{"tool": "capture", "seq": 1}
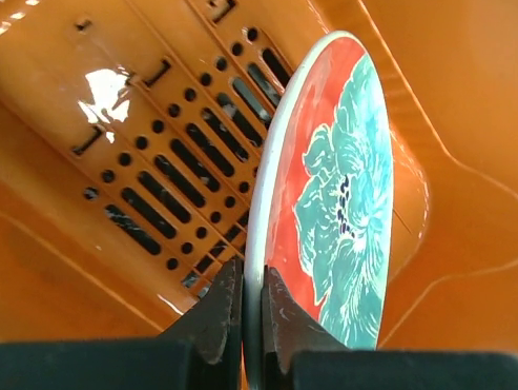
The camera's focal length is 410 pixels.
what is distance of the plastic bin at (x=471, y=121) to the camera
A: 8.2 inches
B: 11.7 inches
B: 11.7 inches

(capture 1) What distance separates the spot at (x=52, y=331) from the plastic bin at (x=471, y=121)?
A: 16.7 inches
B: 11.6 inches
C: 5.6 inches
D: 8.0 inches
B: 11.6 inches

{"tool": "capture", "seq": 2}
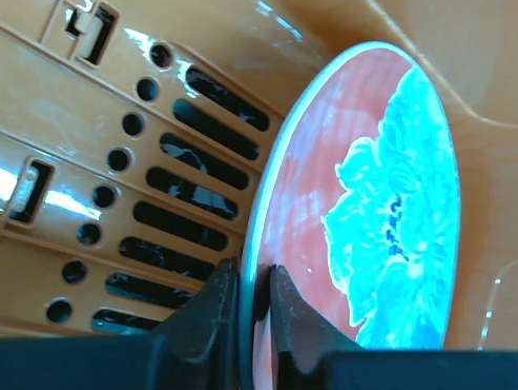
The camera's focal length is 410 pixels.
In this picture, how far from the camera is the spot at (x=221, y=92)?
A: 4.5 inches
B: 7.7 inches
B: 7.7 inches

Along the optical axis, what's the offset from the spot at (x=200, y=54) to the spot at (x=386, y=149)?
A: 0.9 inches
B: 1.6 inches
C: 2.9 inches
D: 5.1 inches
B: 1.6 inches

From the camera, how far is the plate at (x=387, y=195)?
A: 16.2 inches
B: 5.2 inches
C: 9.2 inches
C: 9.2 inches

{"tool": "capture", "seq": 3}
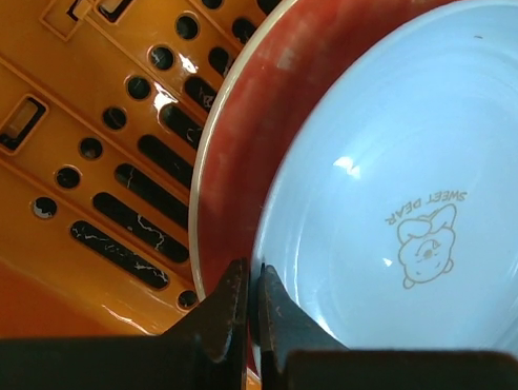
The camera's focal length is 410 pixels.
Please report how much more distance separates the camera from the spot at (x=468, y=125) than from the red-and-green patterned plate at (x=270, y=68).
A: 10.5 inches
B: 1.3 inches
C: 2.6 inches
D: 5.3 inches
B: 1.3 inches

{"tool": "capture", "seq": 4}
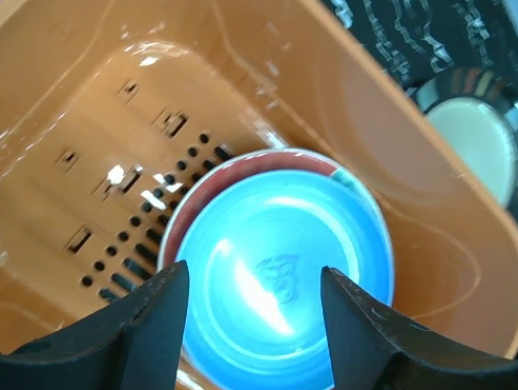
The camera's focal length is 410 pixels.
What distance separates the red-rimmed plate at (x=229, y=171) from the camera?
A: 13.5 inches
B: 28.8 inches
A: 13.5 inches

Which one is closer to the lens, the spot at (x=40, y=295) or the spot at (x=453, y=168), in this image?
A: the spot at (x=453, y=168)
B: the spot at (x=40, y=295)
A: the spot at (x=453, y=168)

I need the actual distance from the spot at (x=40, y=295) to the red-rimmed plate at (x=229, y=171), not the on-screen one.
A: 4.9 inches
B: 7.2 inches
B: 7.2 inches

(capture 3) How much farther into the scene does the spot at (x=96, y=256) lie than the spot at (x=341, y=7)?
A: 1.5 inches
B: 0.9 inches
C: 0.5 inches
A: 1.5 inches

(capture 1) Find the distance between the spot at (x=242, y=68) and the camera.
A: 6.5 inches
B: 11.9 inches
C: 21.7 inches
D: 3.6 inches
B: 11.9 inches

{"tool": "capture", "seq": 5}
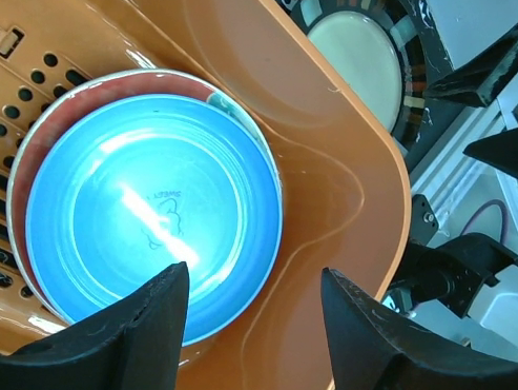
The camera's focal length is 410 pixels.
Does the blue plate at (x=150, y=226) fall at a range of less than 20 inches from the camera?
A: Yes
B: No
A: Yes

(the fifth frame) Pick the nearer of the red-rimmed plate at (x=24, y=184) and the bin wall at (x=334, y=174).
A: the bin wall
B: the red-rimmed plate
B: the red-rimmed plate

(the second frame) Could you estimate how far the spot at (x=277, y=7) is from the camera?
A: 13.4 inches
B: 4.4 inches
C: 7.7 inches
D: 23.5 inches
C: 7.7 inches

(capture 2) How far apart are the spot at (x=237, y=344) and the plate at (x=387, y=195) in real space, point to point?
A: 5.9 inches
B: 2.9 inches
A: 5.9 inches

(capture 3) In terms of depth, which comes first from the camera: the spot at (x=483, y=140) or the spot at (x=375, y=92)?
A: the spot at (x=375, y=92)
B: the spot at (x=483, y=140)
A: the spot at (x=375, y=92)

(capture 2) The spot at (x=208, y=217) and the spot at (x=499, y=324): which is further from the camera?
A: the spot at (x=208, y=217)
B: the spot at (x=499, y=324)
B: the spot at (x=499, y=324)

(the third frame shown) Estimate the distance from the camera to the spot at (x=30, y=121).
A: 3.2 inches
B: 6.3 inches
B: 6.3 inches

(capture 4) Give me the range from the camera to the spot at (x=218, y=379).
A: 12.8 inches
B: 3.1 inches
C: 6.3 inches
A: 12.8 inches

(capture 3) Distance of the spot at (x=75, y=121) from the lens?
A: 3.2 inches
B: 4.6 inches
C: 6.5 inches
C: 6.5 inches

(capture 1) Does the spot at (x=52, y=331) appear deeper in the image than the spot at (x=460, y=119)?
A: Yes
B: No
B: No

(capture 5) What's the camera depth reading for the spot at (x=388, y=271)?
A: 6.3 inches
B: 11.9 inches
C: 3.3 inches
B: 11.9 inches

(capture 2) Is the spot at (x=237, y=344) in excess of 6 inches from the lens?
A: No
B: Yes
A: No

